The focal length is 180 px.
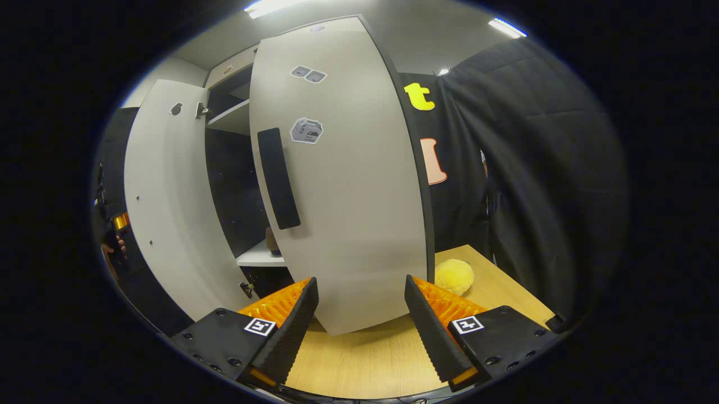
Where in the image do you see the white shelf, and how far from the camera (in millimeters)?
[259,259], 399 millimeters

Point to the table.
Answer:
(365, 359)

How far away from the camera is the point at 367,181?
268 millimetres

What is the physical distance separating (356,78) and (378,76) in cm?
4.2

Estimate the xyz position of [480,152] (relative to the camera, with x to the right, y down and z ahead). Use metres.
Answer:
(0.728, -0.368, 0.858)

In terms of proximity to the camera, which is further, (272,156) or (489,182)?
(489,182)

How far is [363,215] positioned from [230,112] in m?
0.465

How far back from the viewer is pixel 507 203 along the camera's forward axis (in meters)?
0.740

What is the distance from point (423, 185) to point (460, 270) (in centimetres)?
43.4

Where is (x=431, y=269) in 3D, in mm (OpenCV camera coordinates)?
(150, 151, 332)

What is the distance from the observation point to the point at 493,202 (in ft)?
2.782

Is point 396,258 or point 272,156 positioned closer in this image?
point 272,156

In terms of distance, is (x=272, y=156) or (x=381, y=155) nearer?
(x=272, y=156)

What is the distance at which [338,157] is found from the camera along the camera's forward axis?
0.825ft

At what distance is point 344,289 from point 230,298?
0.310 meters

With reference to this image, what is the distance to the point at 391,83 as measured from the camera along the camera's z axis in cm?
24.5

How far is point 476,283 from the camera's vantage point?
1.682 ft

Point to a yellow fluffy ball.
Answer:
[454, 276]

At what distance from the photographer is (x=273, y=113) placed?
0.695 ft

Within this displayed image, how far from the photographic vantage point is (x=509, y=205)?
2.364 feet
